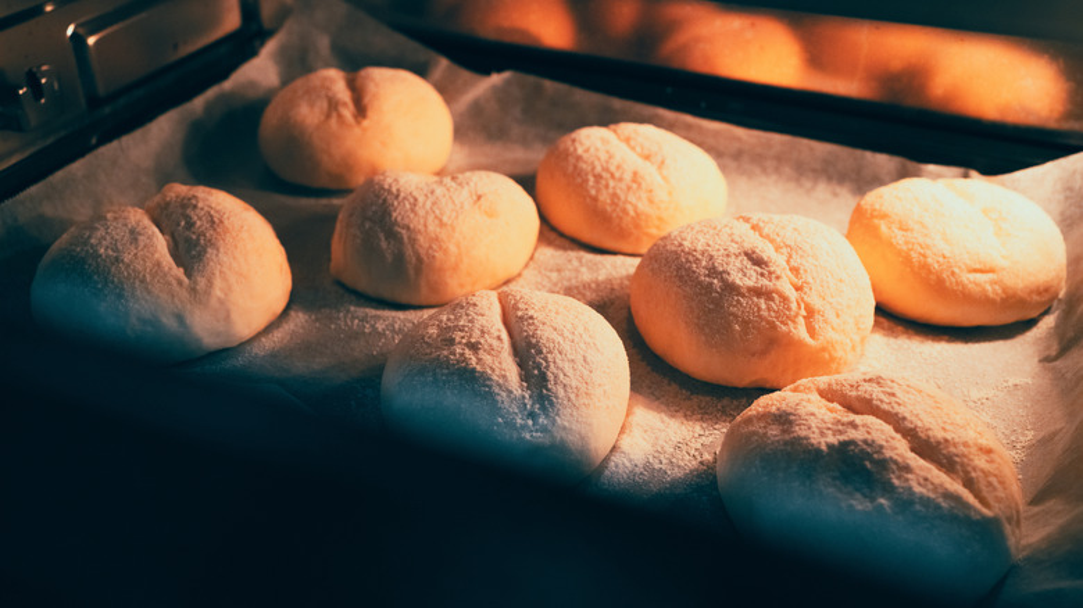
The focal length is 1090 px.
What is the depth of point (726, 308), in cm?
38.2
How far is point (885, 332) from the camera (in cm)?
41.7
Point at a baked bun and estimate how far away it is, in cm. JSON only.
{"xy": [876, 485], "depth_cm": 31.0}
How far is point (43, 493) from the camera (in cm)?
29.5
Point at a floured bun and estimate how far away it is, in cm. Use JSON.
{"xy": [164, 278], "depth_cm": 39.1}
